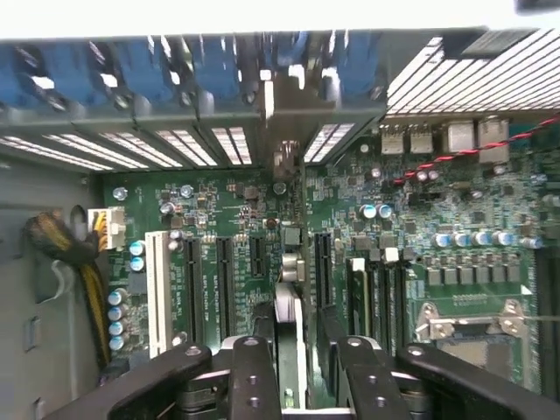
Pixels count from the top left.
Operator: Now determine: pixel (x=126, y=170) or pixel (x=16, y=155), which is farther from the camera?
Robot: pixel (x=126, y=170)
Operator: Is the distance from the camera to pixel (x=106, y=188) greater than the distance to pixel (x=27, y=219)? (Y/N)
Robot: Y
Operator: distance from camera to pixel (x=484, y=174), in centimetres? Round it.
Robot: approx. 22cm
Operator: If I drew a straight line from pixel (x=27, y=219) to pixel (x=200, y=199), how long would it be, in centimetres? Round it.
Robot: approx. 9cm
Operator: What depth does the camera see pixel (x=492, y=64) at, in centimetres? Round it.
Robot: approx. 13cm
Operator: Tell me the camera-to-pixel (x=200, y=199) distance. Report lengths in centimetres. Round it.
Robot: approx. 22cm
